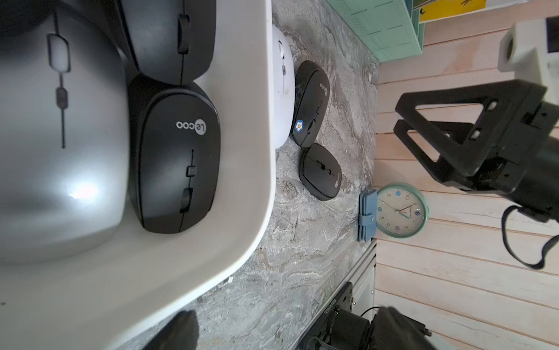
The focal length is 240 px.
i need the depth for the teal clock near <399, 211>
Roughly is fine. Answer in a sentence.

Its depth is about 554 millimeters.

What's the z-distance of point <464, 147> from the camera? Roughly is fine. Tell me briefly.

Around 178 millimeters.

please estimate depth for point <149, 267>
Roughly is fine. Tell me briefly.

133 millimeters.

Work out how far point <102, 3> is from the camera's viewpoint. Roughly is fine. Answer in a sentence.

It's 108 millimeters away.

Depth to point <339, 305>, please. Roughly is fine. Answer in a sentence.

I'd estimate 432 millimeters.

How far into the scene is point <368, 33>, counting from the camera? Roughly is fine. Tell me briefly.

Maybe 420 millimeters.

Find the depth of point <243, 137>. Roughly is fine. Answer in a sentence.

It's roughly 166 millimeters from the lens.

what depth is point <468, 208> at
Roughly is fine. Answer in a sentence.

I'd say 540 millimeters.

